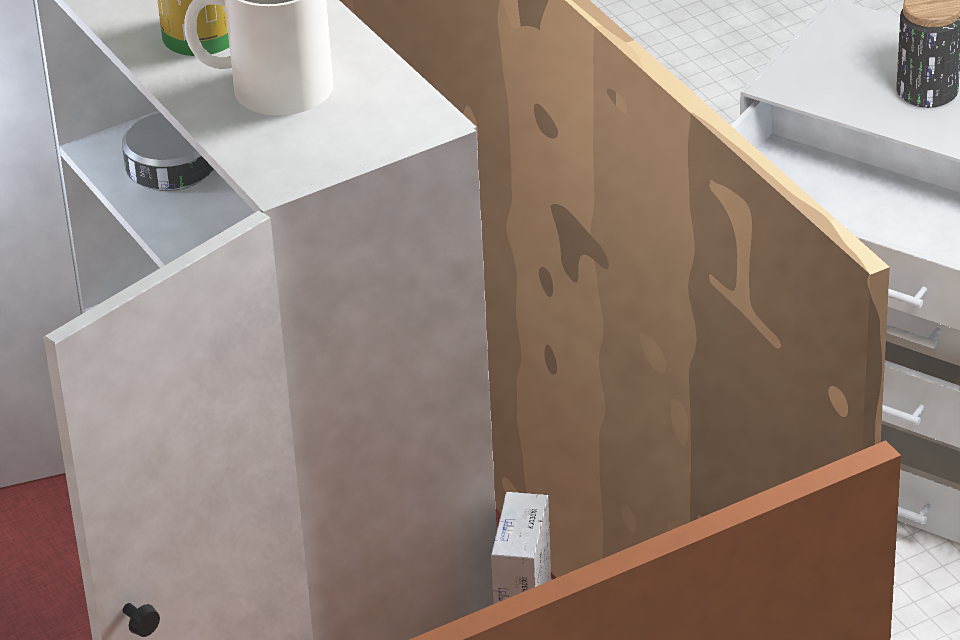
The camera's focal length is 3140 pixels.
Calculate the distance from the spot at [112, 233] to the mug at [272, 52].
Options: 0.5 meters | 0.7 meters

0.5 meters

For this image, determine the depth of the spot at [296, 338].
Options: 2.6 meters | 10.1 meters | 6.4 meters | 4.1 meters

2.6 meters

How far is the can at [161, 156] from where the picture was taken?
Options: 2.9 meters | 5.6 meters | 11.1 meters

2.9 meters

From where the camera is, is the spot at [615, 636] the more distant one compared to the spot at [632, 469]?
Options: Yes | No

No

